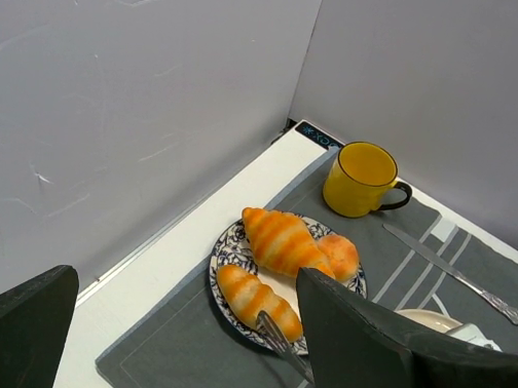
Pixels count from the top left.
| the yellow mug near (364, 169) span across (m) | 0.105 |
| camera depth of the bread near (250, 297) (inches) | 19.6 |
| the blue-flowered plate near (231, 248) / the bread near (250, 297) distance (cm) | 9.4 |
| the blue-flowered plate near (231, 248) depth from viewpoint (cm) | 57.1 |
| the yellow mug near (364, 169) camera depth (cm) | 59.7 |
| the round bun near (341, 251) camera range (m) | 0.539 |
